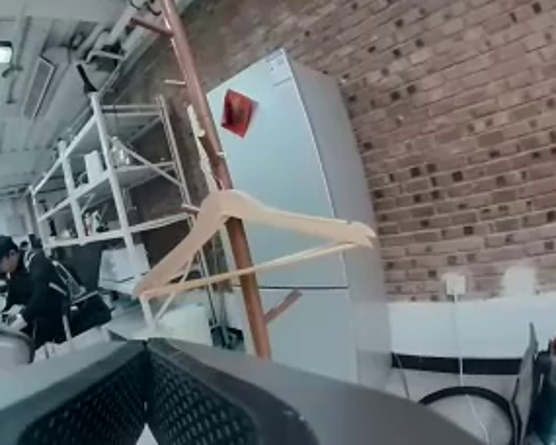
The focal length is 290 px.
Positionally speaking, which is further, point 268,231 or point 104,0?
point 104,0

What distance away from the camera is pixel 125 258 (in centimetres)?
191.7

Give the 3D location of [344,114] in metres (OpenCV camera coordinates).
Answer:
(0.324, -0.484, 1.390)

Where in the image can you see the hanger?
(270, 229)

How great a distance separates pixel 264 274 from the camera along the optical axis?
48.64 inches

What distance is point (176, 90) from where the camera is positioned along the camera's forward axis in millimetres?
2029

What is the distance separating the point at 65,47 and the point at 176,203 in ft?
5.953

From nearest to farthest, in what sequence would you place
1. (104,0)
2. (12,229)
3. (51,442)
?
1. (51,442)
2. (104,0)
3. (12,229)

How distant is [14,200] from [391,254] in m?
4.918

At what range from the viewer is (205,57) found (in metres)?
1.828

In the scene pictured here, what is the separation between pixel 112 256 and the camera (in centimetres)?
191.8

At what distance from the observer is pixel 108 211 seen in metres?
2.572

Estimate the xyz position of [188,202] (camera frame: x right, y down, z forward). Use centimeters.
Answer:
(-65.3, -15.0, 214.1)

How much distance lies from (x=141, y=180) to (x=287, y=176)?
1.699m

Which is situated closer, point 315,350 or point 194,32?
point 315,350

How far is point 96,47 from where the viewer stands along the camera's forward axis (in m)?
1.787

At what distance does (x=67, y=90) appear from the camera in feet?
7.409

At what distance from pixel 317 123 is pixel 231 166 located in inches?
14.30
